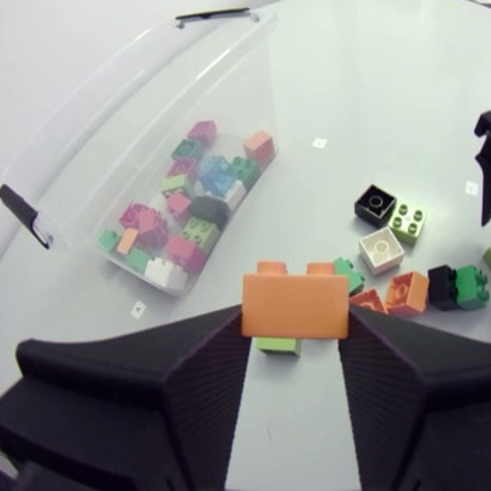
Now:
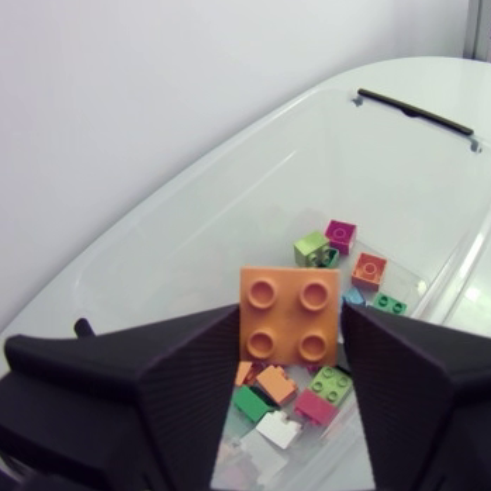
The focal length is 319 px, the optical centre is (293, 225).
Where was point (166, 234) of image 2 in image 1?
[59, 136]
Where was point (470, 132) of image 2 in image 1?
[246, 9]
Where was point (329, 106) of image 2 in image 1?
[162, 36]
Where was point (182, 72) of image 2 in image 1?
[78, 57]
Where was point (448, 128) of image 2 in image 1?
[232, 14]
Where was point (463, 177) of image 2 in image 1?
[255, 43]
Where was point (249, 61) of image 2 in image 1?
[131, 37]
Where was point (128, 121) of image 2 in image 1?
[43, 104]
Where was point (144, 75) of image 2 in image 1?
[49, 66]
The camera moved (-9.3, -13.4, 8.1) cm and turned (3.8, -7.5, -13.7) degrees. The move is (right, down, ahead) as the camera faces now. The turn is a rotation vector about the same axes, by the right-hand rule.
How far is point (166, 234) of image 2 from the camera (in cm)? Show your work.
In image 1: (59, 136)
Lens distortion: too large to triangulate
Depth ≈ 21.6 cm
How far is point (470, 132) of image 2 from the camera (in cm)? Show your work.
In image 1: (246, 9)
Lens distortion: too large to triangulate
Depth ≈ 20.7 cm
